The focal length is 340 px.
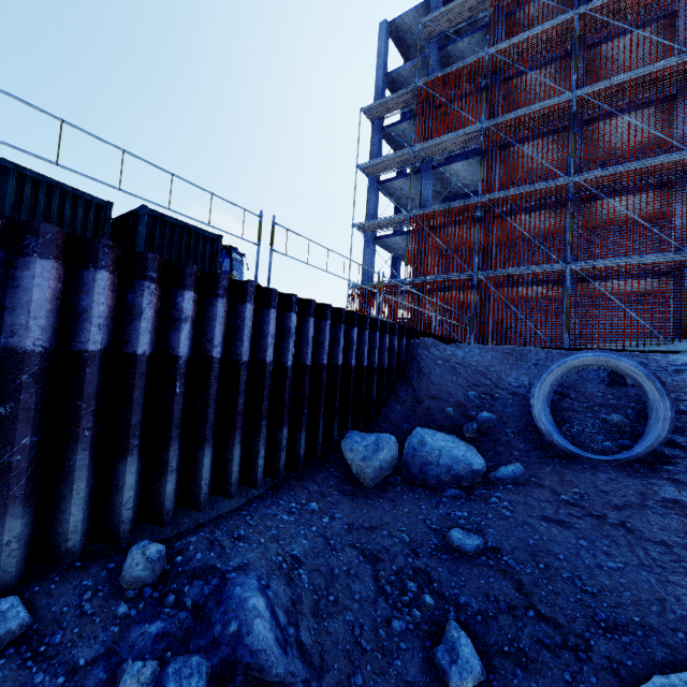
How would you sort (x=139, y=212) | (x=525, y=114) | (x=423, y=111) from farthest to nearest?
(x=423, y=111) → (x=525, y=114) → (x=139, y=212)

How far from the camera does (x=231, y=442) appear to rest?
522 cm

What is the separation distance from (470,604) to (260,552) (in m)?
2.59

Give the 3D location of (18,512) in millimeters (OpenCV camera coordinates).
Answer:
(-3091, 1609, 3270)

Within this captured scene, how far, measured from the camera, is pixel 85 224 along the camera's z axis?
8.60 metres

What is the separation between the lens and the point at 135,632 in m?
3.15

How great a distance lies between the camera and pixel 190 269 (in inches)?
181

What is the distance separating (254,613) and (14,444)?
2.80 m

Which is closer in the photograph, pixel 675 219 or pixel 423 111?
pixel 675 219

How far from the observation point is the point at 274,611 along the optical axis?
352 cm

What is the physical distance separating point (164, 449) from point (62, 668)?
2.06 meters

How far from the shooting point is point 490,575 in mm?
4398

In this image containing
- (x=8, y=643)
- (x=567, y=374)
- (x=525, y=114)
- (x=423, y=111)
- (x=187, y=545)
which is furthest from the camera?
(x=423, y=111)

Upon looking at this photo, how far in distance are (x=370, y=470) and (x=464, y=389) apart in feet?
15.0

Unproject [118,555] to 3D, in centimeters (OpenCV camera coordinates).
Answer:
(-251, 237, 383)

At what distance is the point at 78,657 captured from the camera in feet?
9.55

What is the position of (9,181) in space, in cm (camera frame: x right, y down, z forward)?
(-710, -343, 729)

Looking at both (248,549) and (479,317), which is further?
(479,317)

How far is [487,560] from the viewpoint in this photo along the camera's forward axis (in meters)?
4.60

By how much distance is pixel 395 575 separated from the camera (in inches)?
174

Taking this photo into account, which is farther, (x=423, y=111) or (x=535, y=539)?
(x=423, y=111)

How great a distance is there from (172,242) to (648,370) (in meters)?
11.4

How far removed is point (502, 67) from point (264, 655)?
26.2m
